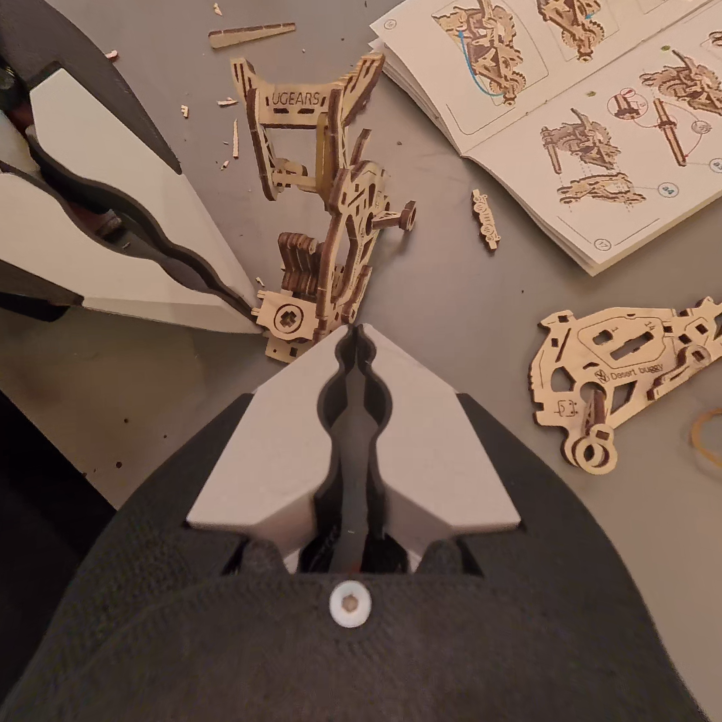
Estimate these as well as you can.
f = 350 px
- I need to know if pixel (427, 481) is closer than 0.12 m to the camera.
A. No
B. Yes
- B. Yes
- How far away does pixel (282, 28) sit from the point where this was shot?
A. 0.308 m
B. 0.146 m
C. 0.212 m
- C. 0.212 m
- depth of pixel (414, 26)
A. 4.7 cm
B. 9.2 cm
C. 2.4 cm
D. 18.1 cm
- D. 18.1 cm
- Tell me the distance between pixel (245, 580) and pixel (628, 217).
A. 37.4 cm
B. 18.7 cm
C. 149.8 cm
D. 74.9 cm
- B. 18.7 cm
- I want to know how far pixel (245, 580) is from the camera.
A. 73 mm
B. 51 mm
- B. 51 mm
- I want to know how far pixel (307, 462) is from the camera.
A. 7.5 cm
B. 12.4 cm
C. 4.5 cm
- A. 7.5 cm
